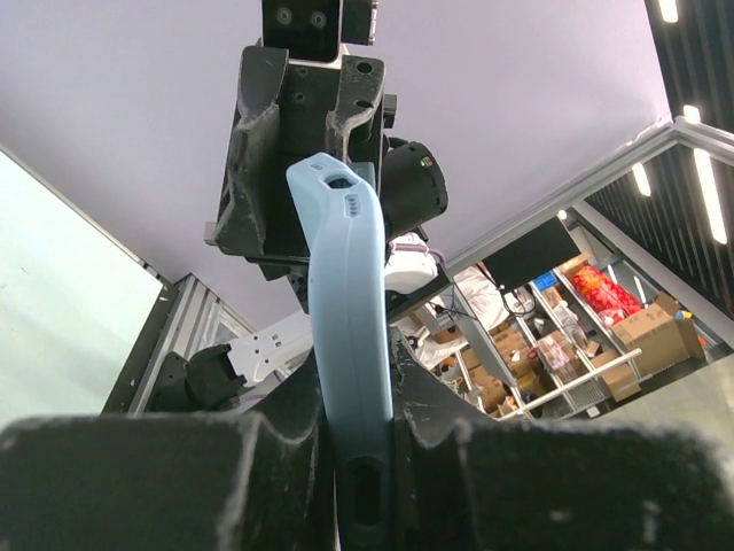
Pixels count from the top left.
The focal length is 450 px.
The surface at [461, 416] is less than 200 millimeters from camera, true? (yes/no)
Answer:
Yes
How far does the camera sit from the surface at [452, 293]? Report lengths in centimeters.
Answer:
It's roughly 111.3 centimeters from the lens.
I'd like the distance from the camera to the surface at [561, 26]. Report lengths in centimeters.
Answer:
70.7 centimeters, roughly.
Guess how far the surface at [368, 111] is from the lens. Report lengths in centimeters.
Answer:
20.2 centimeters.
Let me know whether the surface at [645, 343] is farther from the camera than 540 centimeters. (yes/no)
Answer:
No
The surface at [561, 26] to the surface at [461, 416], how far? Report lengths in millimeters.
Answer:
They're about 813 millimeters apart.
